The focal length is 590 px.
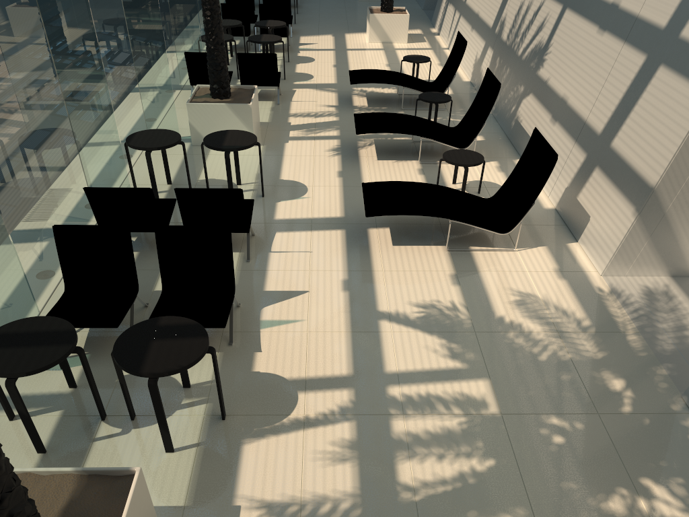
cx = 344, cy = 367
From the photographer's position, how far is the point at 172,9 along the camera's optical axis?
35.3 feet

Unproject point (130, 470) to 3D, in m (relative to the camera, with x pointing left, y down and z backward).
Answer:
(1.30, 0.62, -3.56)

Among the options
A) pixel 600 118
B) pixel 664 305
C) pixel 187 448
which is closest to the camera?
pixel 187 448

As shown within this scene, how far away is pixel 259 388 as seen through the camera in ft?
16.7

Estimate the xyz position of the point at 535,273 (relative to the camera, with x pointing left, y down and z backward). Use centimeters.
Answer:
(-216, -106, -661)

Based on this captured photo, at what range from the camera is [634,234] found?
626cm

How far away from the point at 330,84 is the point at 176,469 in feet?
33.5

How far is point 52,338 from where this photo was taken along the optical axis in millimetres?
4315

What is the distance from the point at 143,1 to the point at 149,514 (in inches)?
305

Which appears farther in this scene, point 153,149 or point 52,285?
point 153,149

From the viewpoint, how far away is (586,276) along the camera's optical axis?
21.6 feet

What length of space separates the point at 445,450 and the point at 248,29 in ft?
44.4

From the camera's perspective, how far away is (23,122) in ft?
18.2

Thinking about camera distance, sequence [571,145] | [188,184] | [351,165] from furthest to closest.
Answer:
[351,165], [188,184], [571,145]

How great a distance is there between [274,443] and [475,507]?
5.23ft

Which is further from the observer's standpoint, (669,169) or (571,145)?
(571,145)

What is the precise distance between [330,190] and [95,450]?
510 centimetres

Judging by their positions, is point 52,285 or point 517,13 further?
point 517,13

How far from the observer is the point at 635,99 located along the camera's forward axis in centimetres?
649

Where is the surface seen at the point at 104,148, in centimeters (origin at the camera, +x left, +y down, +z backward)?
(276, -252, -675)

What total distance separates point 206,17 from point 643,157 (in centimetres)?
640

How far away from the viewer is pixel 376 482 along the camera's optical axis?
433cm

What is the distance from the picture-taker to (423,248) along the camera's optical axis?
7005 mm
